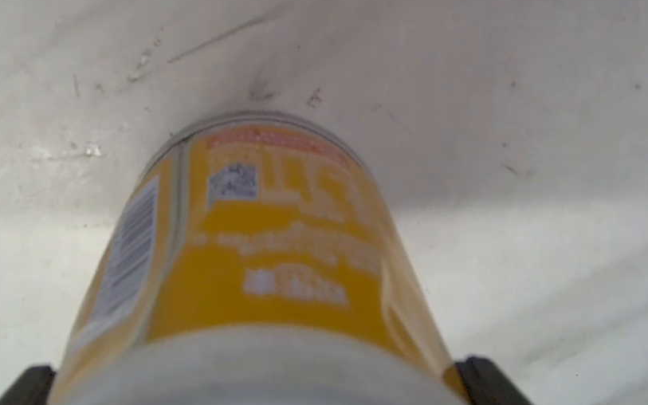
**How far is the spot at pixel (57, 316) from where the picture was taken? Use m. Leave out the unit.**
0.142

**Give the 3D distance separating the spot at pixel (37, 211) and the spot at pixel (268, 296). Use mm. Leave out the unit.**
85

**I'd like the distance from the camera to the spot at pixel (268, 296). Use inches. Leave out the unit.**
2.8

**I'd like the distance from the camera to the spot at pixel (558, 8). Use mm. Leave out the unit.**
121

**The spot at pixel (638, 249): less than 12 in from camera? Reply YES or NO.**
YES.

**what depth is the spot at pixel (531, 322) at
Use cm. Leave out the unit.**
16.2

